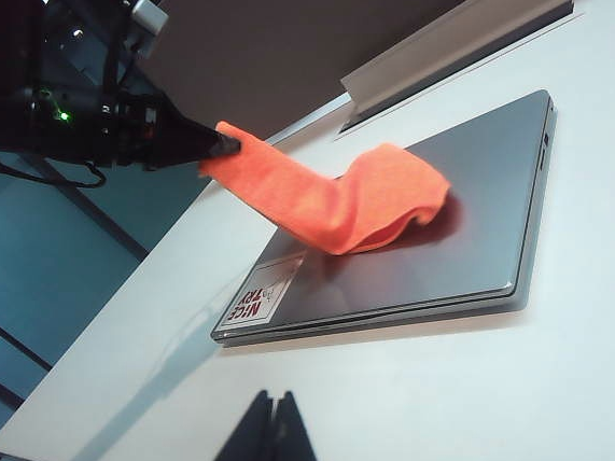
1. please estimate depth for the surface at (155,430)
I need it in inches. A rough figure will do.
19 inches
2. please estimate depth for the surface at (313,243)
I need it in inches. A rough figure will do.
17 inches
3. please estimate depth for the surface at (322,98)
I need it in inches. A rough figure will do.
37 inches
4. please estimate depth for the surface at (279,285)
I need it in inches. A rough figure will do.
19 inches
5. please estimate depth for the surface at (61,223)
I need it in inches. A rough figure will do.
106 inches
6. please estimate depth for the surface at (265,340)
I need it in inches. A rough figure will do.
18 inches
7. how far apart the surface at (516,93) and the surface at (279,285)
I need it in inches. A rough figure will do.
12 inches
